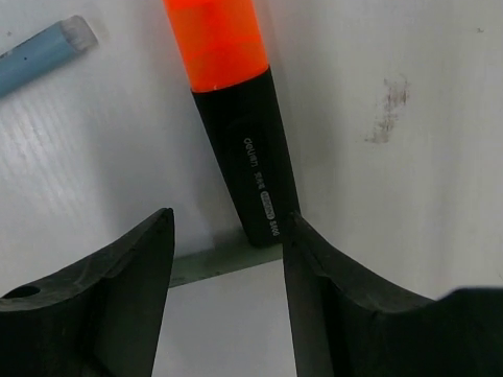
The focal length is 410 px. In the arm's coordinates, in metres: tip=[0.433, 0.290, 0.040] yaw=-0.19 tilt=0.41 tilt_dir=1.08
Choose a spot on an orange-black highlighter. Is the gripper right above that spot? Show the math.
Orange-black highlighter: pixel (209, 6)
Going straight down, the gripper lands at: (222, 189)
Error right in the image ~ -0.004 m
Error up in the image ~ 0.072 m
Image right, in the arm's axes = (cos(yaw), sin(yaw)) = (cos(-0.19), sin(-0.19)) = (0.982, -0.189)
Image up, in the arm's axes = (-sin(yaw), cos(yaw)) = (0.189, 0.982)
Move = error right * image right + error up * image up = -0.004 * (0.982, -0.189) + 0.072 * (0.189, 0.982) = (0.010, 0.071) m
New position = tip + move = (0.433, 0.290) + (0.010, 0.071) = (0.443, 0.361) m
Length of the move = sqrt(0.010**2 + 0.071**2) = 0.072 m
Lined up (within 0.02 m)? 0.072 >= 0.02, so no
